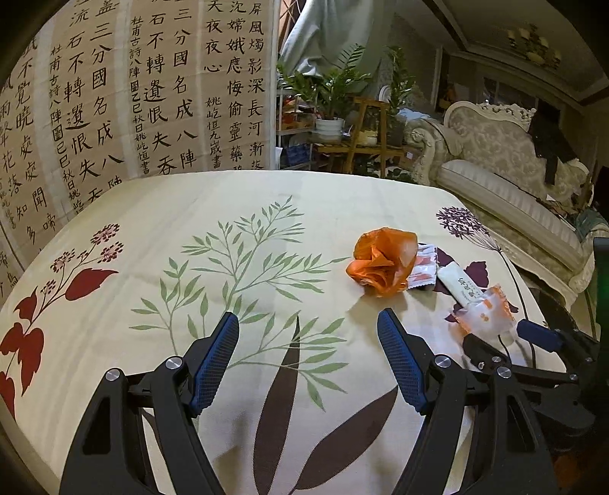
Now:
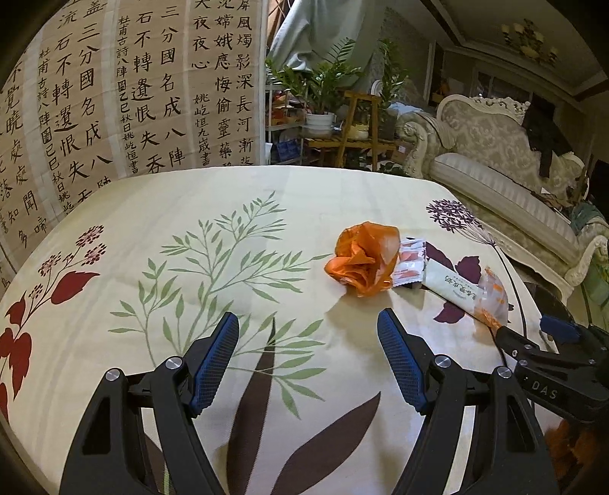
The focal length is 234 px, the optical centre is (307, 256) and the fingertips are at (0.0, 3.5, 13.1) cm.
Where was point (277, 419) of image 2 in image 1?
[303, 412]
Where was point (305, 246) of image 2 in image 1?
[324, 249]
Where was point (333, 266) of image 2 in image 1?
[355, 268]
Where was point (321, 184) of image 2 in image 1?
[335, 190]
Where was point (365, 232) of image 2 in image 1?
[384, 237]
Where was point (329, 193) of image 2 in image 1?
[342, 198]
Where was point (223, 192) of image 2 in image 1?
[240, 195]
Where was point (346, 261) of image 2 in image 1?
[367, 263]
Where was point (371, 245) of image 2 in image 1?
[390, 249]
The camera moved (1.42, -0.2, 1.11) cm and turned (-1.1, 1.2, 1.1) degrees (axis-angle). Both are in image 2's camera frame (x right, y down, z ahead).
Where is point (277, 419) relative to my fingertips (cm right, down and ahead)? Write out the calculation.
Match in image 1: (303, 412)
Lens distortion: too large to triangulate
Depth ≈ 11.2 cm
Right of the camera ≈ -1.8 cm
Down from the camera ≈ 9.6 cm
From the fingertips = (right, down, depth) - fingertips = (-1.8, 9.6, 11.2) - (0.0, 3.5, 13.1) = (-1.8, 6.1, -1.9) cm
Between the fingers? no
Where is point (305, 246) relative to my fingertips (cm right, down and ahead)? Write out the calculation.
Match in image 1: (324, 249)
Lens distortion: small
Corrected for the turn = (324, 249) rotated by (1.1, -1.2, -1.1) degrees = (319, 244)
Disparity in x = 319 - 305 = 14 px
Pixels from centre = 319 - 307 = 12 px
Depth = (focal length × move right - pixels from centre × move ahead) / disparity = (234 × 1.42 - 12 × 1.11) / 14 = (332.28 - 13.32) / 14 = 318.96 / 14 = 22.8 cm
Right of the camera = (x - centre x) × depth / focal length = (305 - 307) × 22.8 / 234 = -0.2 cm
Down from the camera = (y - centre y) × depth / focal length = (246 - 256) × 22.8 / 234 = -1.0 cm
From the fingertips = (right, down, depth) - fingertips = (-0.2, -1.0, 22.8) - (0.0, 3.5, 13.1) = (-0.2, -4.5, 9.7) cm
Between the fingers? no
